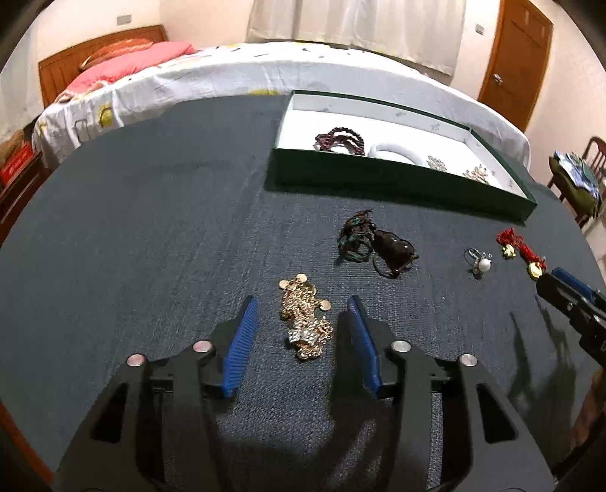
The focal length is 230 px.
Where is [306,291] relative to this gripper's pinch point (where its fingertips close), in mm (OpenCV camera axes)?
(2, -8, 4)

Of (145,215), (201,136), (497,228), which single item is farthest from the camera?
(201,136)

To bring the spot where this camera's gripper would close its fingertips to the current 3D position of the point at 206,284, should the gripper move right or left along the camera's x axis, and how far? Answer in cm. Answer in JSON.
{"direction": "left", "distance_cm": 5.9}

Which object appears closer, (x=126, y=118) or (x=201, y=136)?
(x=201, y=136)

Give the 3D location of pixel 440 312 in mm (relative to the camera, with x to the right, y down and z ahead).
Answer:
(91, 45, 131)

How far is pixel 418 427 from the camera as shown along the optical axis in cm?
4.0

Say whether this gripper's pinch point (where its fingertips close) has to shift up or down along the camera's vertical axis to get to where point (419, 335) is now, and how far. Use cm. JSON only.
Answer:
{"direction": "down", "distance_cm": 2.0}

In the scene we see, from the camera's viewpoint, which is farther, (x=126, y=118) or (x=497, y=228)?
(x=126, y=118)

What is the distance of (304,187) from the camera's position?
0.196m

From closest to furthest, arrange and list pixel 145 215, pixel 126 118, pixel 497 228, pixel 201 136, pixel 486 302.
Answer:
1. pixel 486 302
2. pixel 145 215
3. pixel 497 228
4. pixel 201 136
5. pixel 126 118

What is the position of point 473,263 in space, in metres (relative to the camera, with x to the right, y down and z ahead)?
(0.142, 0.016, 0.158)

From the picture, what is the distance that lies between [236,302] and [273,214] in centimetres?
7.4

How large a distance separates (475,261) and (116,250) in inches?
11.26

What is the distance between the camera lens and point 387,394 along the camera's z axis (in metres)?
0.062

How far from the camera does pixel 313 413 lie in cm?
9.2

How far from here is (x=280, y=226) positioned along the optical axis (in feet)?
0.545

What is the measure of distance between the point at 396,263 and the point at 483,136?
0.627m

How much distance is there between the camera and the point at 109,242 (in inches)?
5.71

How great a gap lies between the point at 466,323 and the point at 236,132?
308 millimetres

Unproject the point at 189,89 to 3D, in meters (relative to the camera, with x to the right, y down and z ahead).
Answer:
(-0.298, -0.404, 0.456)

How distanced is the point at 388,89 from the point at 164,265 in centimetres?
56.7

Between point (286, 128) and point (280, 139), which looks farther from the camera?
point (286, 128)

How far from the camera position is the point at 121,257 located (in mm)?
137

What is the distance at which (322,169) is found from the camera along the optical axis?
182 millimetres

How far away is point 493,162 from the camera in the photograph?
0.868 feet

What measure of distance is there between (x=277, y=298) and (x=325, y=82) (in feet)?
1.698

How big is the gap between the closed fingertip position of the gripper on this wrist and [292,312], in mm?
10
